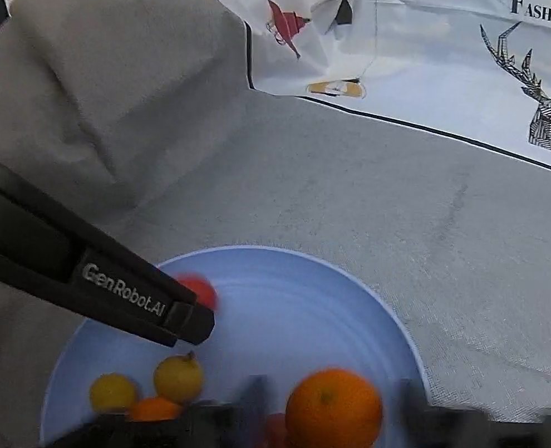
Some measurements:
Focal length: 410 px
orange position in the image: (334, 415)
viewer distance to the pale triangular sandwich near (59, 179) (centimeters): Not in view
